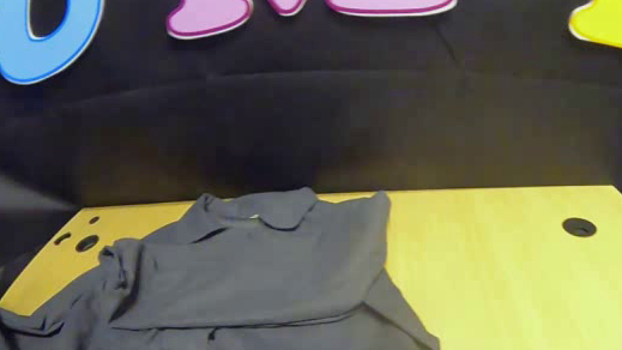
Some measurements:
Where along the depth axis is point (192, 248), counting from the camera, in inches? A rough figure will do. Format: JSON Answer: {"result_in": 21}
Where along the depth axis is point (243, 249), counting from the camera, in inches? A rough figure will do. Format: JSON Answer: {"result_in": 20}
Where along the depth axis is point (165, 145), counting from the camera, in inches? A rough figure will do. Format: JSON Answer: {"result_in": 24}
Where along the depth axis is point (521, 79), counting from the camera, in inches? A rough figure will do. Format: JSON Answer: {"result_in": 18}
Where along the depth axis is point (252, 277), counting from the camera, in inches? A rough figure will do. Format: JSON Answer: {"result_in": 17}
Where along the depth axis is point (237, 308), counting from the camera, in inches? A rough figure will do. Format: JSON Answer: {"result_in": 15}
